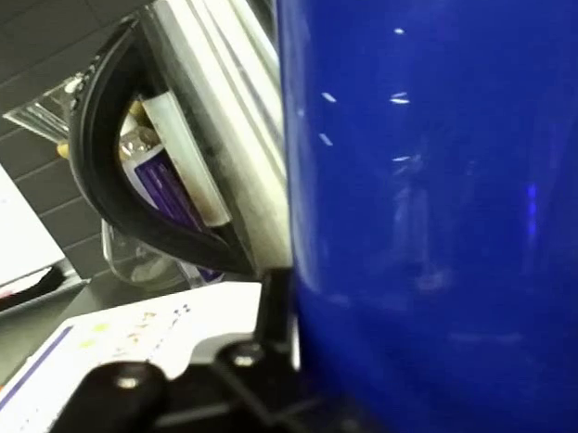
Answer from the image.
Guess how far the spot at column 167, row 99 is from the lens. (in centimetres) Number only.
47.5
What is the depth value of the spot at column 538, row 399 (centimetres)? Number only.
11.7
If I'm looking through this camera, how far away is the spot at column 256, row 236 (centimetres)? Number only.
50.5
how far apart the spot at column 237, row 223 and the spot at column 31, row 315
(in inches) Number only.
24.1
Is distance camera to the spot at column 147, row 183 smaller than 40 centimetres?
No
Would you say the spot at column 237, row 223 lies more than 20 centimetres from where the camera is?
Yes
